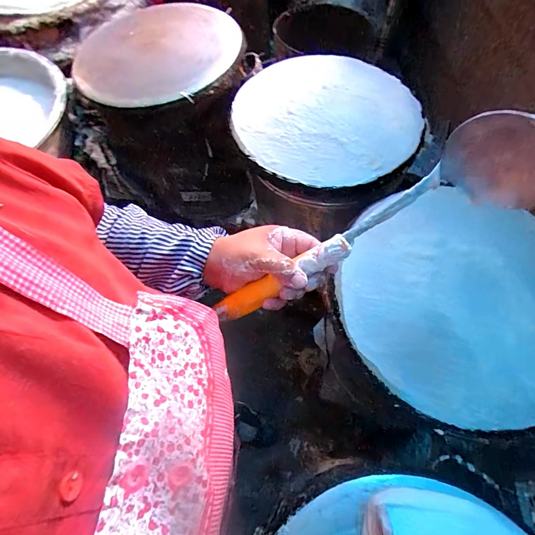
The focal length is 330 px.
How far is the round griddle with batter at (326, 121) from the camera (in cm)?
64.9
